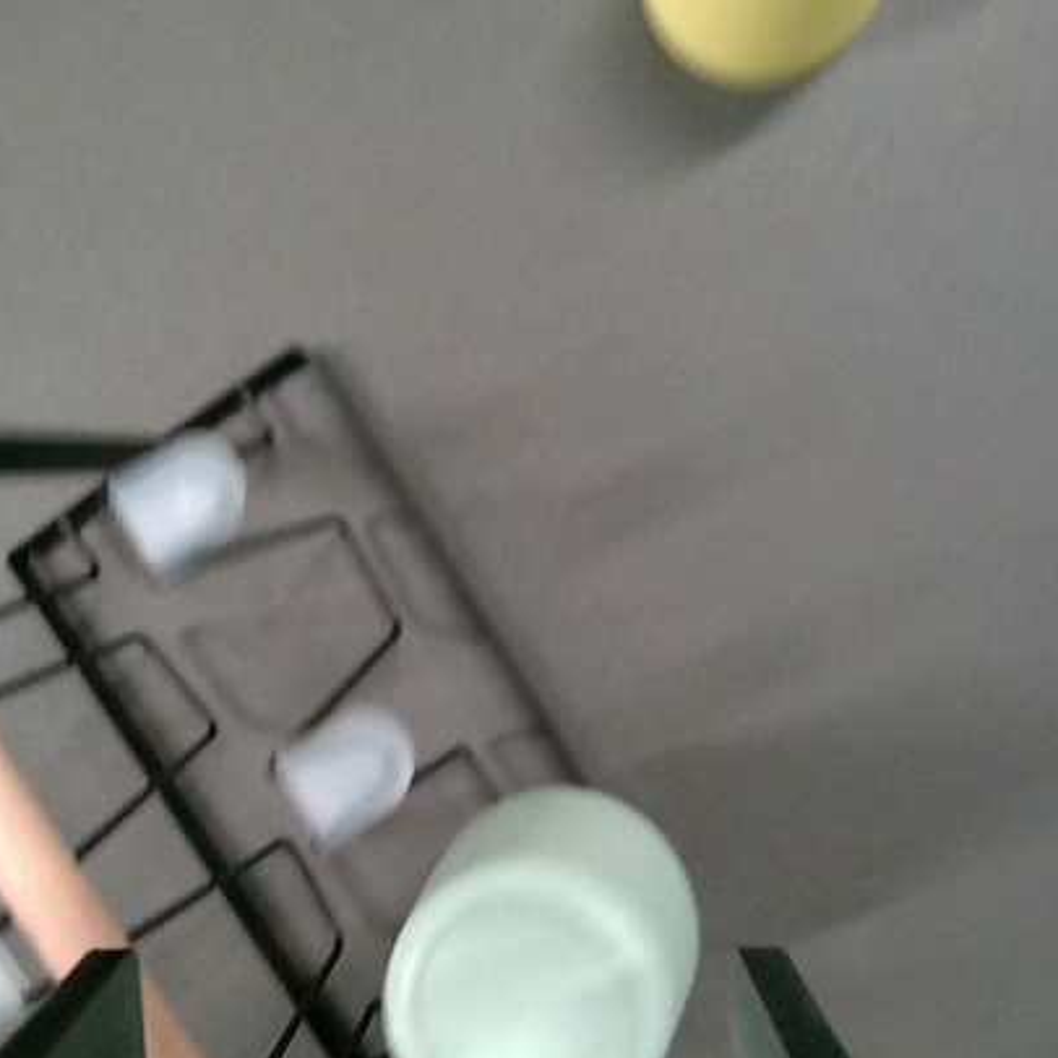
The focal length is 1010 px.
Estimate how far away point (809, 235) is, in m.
0.315
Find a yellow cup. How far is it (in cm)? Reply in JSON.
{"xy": [741, 45], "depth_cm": 30.0}
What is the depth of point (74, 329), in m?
0.344
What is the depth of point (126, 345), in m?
0.343
